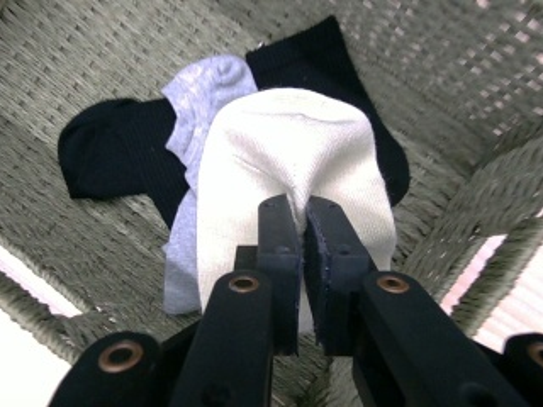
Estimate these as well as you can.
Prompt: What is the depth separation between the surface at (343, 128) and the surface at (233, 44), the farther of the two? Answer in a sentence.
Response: Relative to the camera, the surface at (233, 44) is deeper than the surface at (343, 128) by 0.153 m.

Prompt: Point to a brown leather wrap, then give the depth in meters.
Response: I can't tell, because I don't see any brown leather wrap.

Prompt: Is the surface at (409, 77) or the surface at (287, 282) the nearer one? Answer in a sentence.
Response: Of the surface at (409, 77) and the surface at (287, 282), the one in front from the camera's view is the surface at (287, 282).

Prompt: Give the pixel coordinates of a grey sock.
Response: (202, 94)

